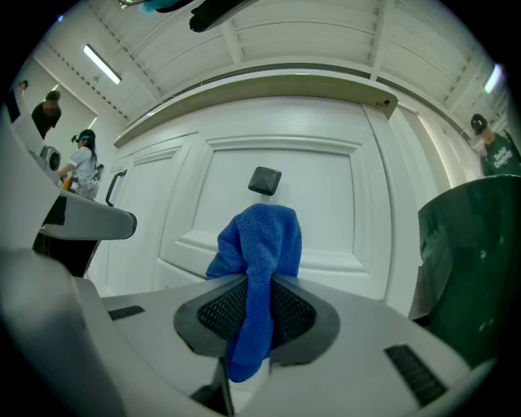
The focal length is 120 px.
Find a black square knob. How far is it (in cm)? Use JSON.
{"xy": [265, 179], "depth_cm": 12.6}
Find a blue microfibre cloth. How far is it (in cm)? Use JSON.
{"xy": [258, 261], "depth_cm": 9.8}
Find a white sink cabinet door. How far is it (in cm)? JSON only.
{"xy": [326, 204], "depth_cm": 12.6}
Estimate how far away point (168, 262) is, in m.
0.138
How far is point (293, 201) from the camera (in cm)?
13.4
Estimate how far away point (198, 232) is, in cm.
14.4
